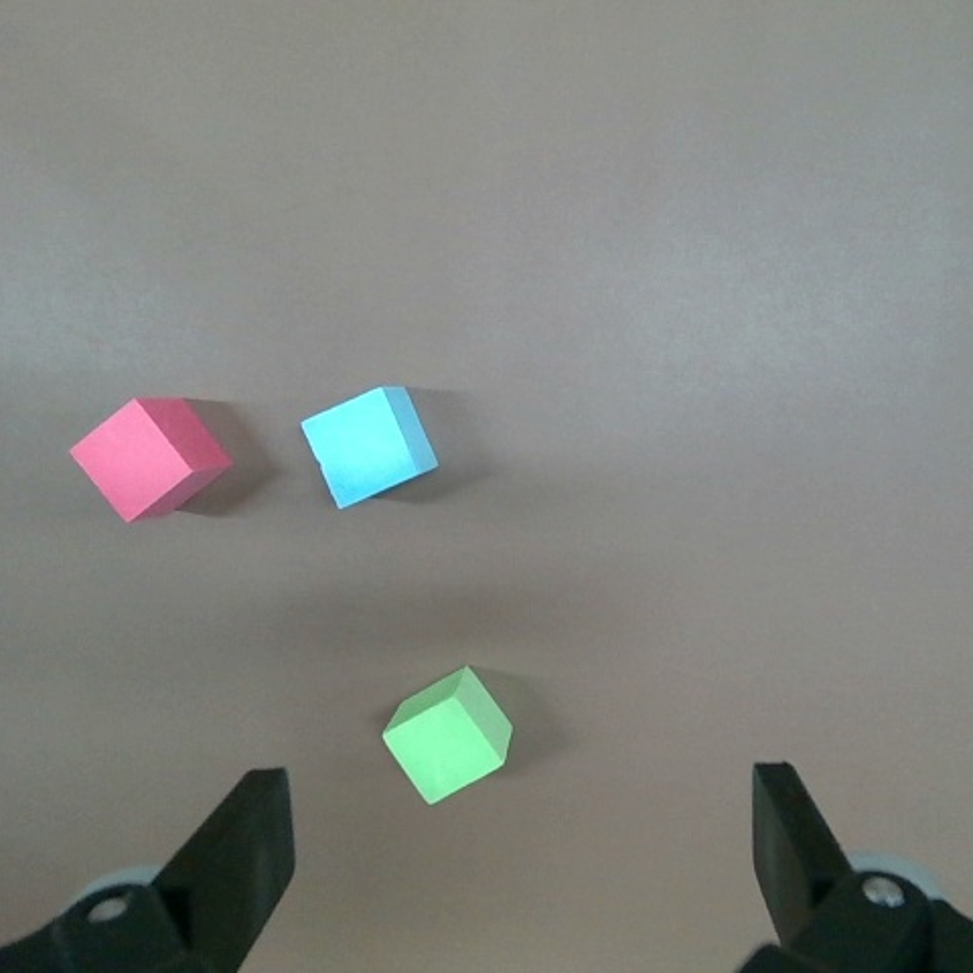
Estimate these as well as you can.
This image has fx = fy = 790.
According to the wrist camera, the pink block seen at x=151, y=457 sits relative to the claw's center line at 0.041 meters up.
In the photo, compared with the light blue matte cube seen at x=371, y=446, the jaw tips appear lower.
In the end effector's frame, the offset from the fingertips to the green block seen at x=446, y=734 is 0.072 meters to the left, 0.143 meters down and 0.341 meters forward.
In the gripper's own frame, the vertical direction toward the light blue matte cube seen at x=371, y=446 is up.
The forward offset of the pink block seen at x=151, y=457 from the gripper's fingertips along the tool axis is 0.347 meters.
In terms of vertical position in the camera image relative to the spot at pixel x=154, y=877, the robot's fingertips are further up.
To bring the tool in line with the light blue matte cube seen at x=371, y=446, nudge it left.
